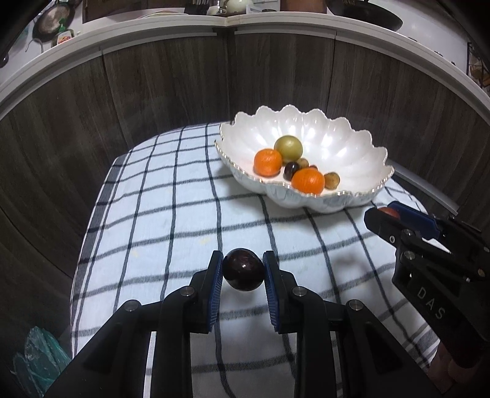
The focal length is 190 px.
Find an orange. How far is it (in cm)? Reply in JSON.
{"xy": [308, 180], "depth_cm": 23.3}
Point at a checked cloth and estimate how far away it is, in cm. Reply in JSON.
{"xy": [169, 205], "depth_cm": 26.2}
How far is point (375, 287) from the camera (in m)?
0.164
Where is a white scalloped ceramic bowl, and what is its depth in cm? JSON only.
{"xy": [334, 147], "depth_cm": 33.7}
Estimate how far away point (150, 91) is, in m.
0.402
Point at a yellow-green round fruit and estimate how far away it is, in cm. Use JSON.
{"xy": [288, 145], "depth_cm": 28.3}
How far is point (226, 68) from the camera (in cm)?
56.6
